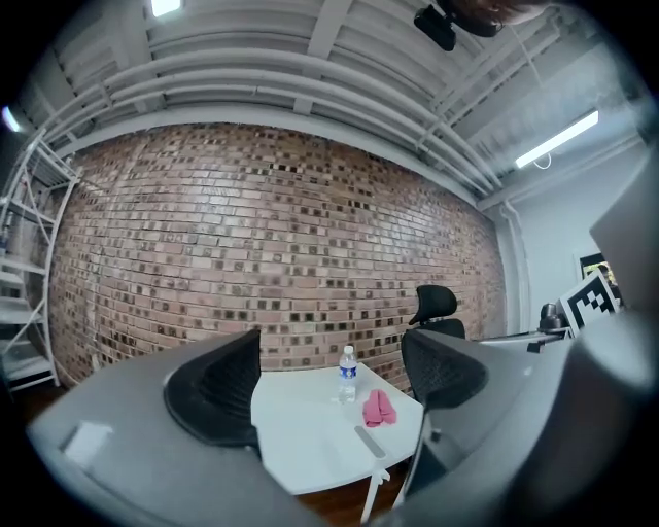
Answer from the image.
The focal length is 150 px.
**Question:** How far does the camera sit from the point at (327, 233), in m? A rough figure will do. Just the number.
**Answer:** 0.89

**Question:** Order the point at (387, 378) and the point at (409, 134) by distance to the camera: which is closest?
**Answer:** point at (387, 378)

**Question:** Depth estimate for the point at (349, 132), please. Answer in m. A rough figure will do. Just the number.
**Answer:** 1.14

**Question:** which is deeper the point at (435, 183) or the point at (302, 195)
**Answer:** point at (435, 183)

**Question:** How far is the point at (274, 138) away from the point at (302, 195), in m? A rough figure will do. Just the number.
**Answer:** 0.52

**Question:** What's the depth to the point at (274, 138), in m? A rough figure will do. Just the number.
**Answer:** 0.90

